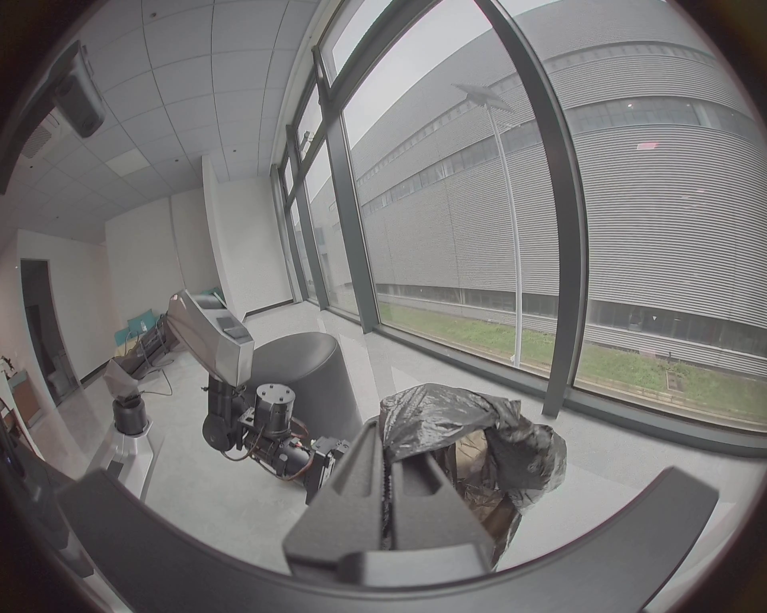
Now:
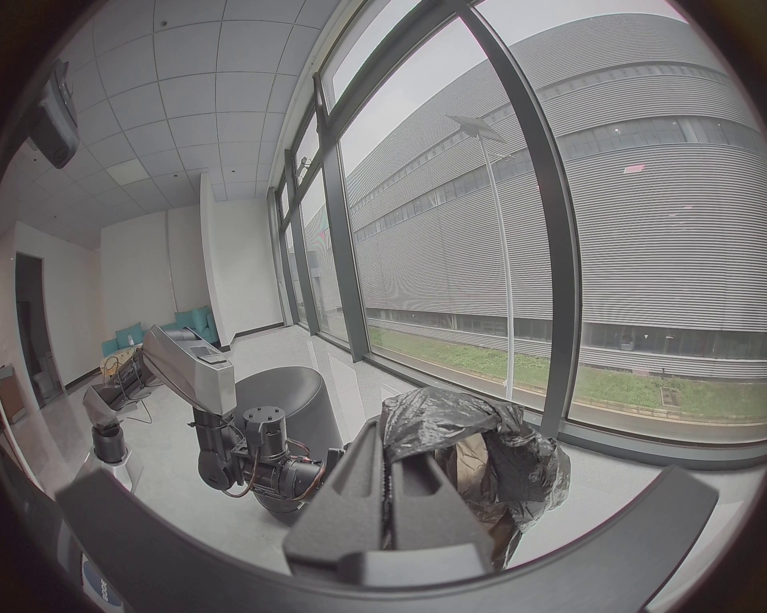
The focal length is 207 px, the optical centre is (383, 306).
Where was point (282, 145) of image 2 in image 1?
[283, 120]
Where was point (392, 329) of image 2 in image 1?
[401, 305]
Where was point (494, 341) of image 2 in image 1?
[502, 316]
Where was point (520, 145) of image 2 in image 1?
[529, 116]
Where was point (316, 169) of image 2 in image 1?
[320, 142]
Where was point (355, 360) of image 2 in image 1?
[365, 332]
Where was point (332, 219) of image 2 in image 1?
[338, 194]
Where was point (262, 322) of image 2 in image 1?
[272, 300]
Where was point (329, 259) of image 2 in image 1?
[337, 234]
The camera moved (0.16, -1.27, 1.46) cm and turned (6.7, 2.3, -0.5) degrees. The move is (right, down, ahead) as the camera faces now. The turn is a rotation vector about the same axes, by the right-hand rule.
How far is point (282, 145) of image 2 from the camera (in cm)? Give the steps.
Match in image 1: (283, 120)
Lens distortion: too large to triangulate
Depth by eye ≈ 230.1 cm
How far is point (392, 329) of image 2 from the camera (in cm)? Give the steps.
Match in image 1: (401, 305)
Lens distortion: small
With the camera's turn undone = (401, 305) rotated by (-6.7, -2.3, 0.5) degrees = (393, 329)
Disparity in x = 393 - 392 = 1 px, too small to triangulate
Depth by eye ≈ 139.3 cm
